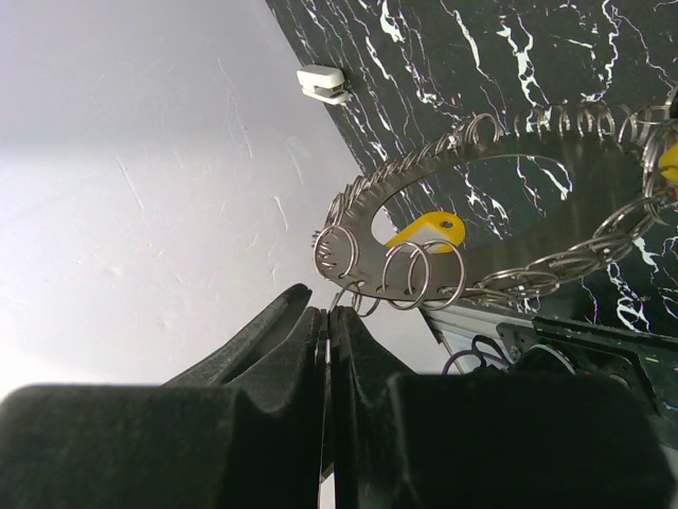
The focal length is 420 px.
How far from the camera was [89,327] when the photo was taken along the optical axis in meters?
0.619

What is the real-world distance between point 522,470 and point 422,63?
1.448 feet

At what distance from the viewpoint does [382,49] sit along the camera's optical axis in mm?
455

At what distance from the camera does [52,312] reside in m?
0.603

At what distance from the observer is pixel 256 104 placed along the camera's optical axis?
667 millimetres

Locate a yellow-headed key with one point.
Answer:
[429,230]

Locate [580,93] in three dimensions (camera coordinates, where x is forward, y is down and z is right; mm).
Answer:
(287, -114, 167)

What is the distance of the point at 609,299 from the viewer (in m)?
0.366

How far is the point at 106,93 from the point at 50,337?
0.367 metres

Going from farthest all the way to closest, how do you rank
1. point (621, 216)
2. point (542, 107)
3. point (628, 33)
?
point (542, 107) > point (628, 33) > point (621, 216)

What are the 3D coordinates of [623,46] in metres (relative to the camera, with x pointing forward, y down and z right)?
(0.248, -0.128, 0.171)

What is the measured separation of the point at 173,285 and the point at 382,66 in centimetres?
44.2

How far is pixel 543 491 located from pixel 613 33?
30.7 cm

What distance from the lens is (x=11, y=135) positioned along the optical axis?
576mm

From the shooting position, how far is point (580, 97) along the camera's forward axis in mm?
289

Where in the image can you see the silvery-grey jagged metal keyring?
(373,203)

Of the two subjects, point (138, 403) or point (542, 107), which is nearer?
point (138, 403)

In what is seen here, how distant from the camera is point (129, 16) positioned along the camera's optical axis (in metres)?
0.608

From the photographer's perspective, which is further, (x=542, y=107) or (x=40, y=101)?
(x=40, y=101)
